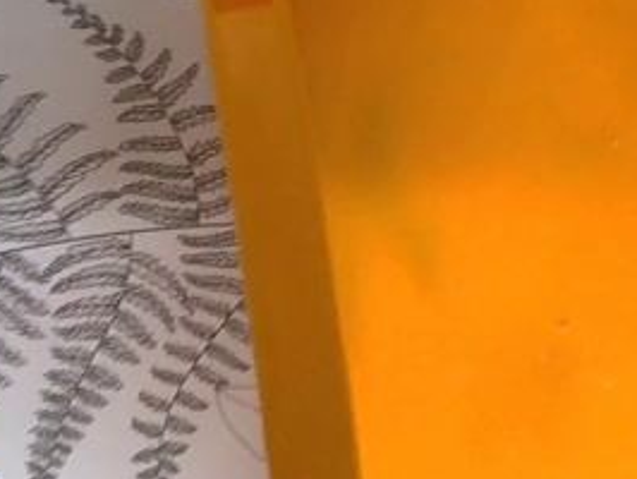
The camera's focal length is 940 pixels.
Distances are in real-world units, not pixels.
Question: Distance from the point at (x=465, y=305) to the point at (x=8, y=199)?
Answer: 9.1 cm

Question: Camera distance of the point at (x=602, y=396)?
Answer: 18.6 cm

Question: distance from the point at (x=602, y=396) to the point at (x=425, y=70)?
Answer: 7.4 cm

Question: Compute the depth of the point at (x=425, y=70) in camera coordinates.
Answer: 18.4 cm

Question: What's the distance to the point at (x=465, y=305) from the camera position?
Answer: 18.4 cm

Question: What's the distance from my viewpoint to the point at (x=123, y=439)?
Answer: 18.1 cm

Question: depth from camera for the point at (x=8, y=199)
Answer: 18.1 cm

